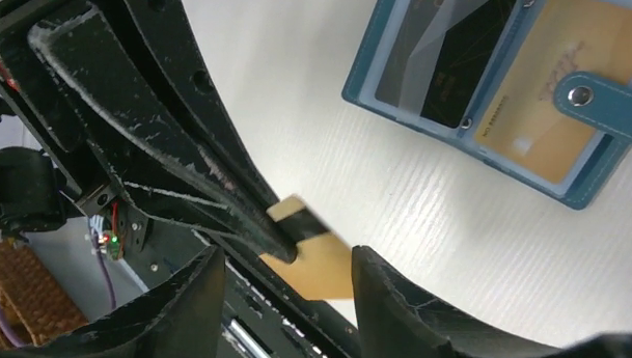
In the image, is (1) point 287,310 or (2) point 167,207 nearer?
(2) point 167,207

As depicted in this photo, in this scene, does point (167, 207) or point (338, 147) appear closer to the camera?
point (167, 207)

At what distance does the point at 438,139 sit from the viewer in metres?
0.288

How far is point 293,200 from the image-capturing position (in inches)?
7.05

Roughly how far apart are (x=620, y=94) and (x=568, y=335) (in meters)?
0.132

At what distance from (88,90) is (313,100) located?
226mm

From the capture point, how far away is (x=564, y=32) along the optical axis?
0.237 m

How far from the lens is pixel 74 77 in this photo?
0.446 feet

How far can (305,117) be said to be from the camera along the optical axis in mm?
360

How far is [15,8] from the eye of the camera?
0.135 meters

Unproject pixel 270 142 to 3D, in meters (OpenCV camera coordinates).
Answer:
(-0.040, -0.031, 0.386)

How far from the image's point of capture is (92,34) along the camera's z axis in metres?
0.137

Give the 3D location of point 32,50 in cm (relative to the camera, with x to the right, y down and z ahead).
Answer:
(-8.8, -4.0, 13.6)

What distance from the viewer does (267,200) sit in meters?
0.180

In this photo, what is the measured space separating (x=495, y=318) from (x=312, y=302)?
0.480 ft

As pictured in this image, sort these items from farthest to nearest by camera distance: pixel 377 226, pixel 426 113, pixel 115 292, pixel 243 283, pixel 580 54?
pixel 115 292
pixel 243 283
pixel 377 226
pixel 426 113
pixel 580 54

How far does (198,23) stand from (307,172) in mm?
193

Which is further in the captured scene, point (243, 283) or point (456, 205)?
point (243, 283)

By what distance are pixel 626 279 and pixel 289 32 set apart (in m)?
0.279

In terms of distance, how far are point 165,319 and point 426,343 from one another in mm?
47

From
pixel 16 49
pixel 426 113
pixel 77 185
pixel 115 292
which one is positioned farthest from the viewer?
pixel 115 292

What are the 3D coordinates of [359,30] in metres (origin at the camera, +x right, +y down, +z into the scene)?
(0.030, -0.104, 0.323)

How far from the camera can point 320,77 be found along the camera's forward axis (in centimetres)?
34.7
